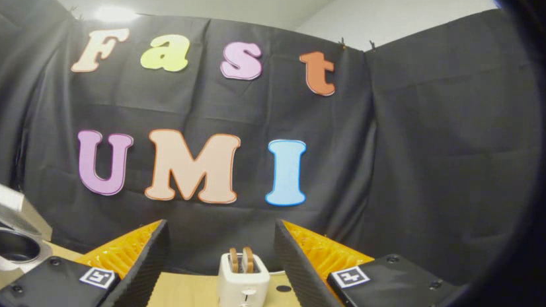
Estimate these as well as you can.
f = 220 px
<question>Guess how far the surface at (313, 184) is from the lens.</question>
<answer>982 mm</answer>
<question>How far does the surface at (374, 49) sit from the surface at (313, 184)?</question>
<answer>1291 mm</answer>
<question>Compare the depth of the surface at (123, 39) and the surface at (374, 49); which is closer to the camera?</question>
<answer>the surface at (123, 39)</answer>
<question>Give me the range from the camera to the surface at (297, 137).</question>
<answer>1024 mm</answer>
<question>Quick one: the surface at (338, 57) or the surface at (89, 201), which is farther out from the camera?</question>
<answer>the surface at (338, 57)</answer>
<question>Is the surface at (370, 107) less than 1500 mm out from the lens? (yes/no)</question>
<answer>yes</answer>
